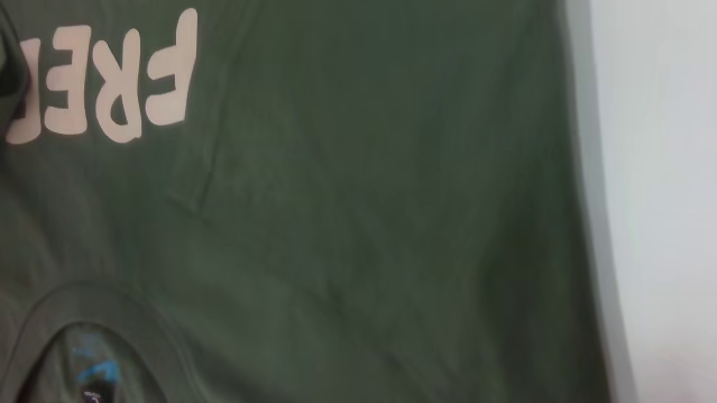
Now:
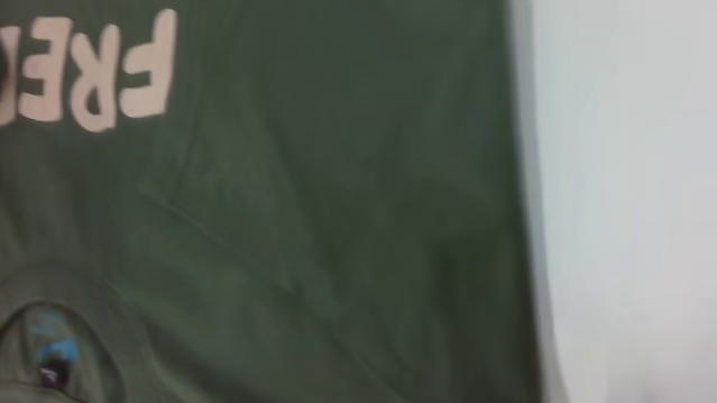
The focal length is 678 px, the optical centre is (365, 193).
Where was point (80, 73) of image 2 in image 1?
[103, 82]
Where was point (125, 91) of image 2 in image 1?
[150, 98]
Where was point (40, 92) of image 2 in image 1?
[65, 105]
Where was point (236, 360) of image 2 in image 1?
[282, 378]
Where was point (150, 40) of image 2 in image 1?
[174, 43]
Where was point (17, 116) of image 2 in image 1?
[43, 131]
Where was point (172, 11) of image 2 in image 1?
[193, 11]
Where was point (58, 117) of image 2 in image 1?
[84, 129]
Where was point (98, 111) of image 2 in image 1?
[124, 121]
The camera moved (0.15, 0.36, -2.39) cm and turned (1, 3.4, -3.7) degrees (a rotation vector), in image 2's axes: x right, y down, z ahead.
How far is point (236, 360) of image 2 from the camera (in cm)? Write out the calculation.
In image 1: (282, 378)
Lens distortion: small
Without the rotation = (282, 378) rotated by (-1, -3.4, 3.7) degrees = (228, 385)
Disparity in y = 385 - 360 = 25 px
Pixels from centre = 385 - 193 = 192 px
Depth = (focal length * move down - pixels from centre * move ahead) / disparity = (678 * 0.36 - 192 * (-2.39)) / 25 = (244.08 - (-458.88)) / 25 = 702.96 / 25 = 28.1 cm
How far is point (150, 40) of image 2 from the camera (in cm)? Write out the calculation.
In image 1: (174, 43)
Lens distortion: small
Without the rotation = (174, 43) rotated by (-1, -3.4, 3.7) degrees = (141, 39)
Disparity in x = 141 - 150 = -9 px, too small to triangulate
Depth by eye ≈ 31.9 cm
